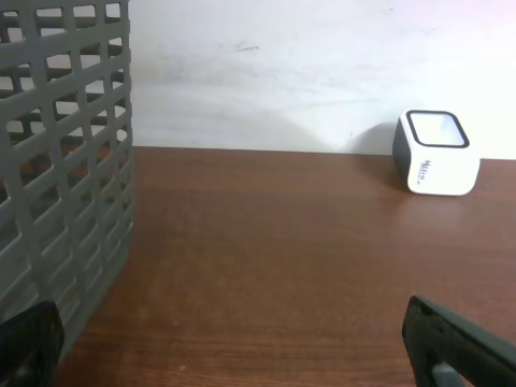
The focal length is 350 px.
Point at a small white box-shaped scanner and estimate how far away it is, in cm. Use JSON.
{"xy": [433, 154], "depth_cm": 47.1}
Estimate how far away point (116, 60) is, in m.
0.259
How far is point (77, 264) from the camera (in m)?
0.259
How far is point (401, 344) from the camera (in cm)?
28.5
